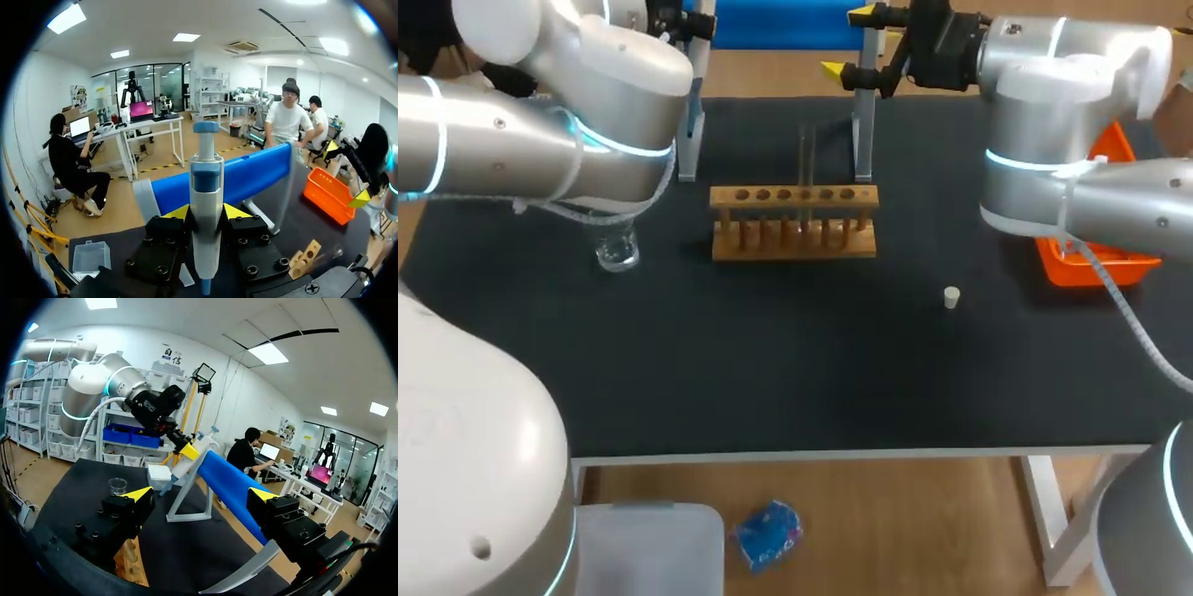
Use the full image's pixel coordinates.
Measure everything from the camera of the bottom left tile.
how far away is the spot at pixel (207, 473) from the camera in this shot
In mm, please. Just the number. 314
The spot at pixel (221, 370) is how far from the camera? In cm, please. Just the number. 244.6
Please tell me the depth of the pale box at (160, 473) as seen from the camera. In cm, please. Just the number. 56.1
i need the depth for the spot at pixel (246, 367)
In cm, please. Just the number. 268.2
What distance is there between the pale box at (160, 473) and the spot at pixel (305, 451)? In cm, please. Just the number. 565.7
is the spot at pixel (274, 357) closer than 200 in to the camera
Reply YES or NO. YES
